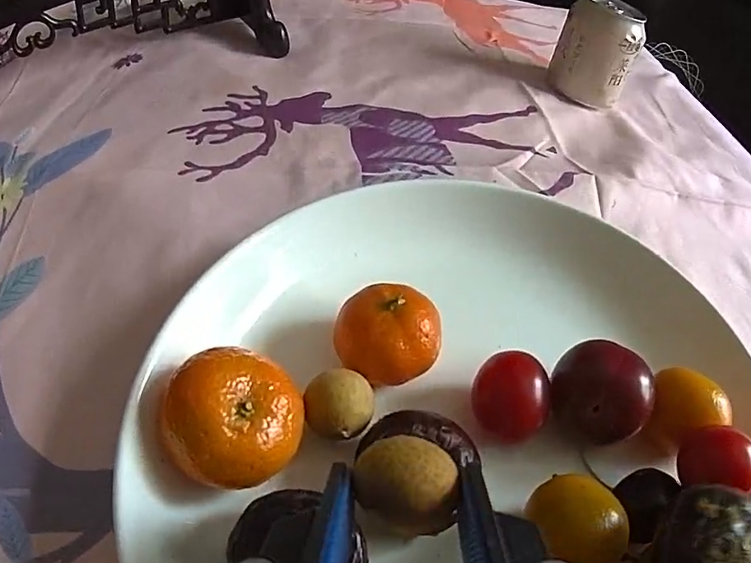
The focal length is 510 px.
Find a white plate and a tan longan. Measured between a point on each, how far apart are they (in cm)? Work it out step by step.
White plate: pixel (484, 253), depth: about 22.1 cm
Tan longan: pixel (408, 497), depth: about 11.5 cm
Offset across the image: about 8.5 cm
Depth offset = 22.1 - 11.5 = 10.6 cm
Distance = sqrt(offset across the image^2 + depth offset^2) = sqrt(8.5^2 + 10.6^2) = 13.6 cm
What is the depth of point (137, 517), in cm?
12.6
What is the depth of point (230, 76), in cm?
30.6
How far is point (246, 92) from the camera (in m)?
0.294
